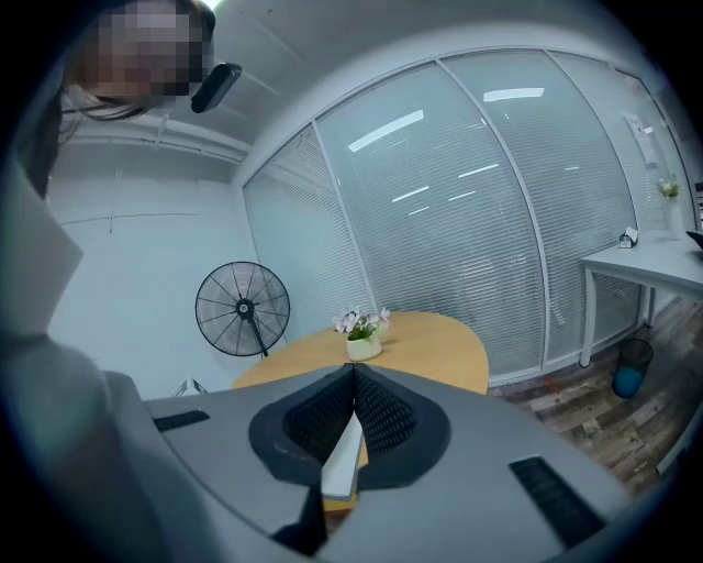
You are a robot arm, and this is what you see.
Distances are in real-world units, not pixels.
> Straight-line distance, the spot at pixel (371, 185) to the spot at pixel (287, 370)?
44 in
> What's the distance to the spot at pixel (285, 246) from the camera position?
55 in
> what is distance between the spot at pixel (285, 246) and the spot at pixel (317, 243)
14 in
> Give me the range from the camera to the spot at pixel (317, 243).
49 in
